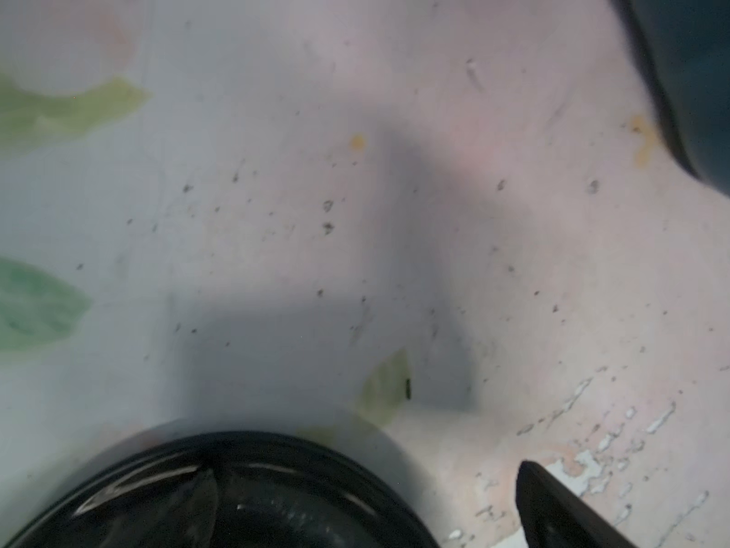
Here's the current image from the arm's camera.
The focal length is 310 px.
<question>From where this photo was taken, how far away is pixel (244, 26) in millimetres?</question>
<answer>95</answer>
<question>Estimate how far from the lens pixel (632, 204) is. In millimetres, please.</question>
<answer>117</answer>
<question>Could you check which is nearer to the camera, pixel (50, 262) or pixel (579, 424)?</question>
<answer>pixel (50, 262)</answer>
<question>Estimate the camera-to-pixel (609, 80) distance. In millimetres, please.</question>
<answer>113</answer>
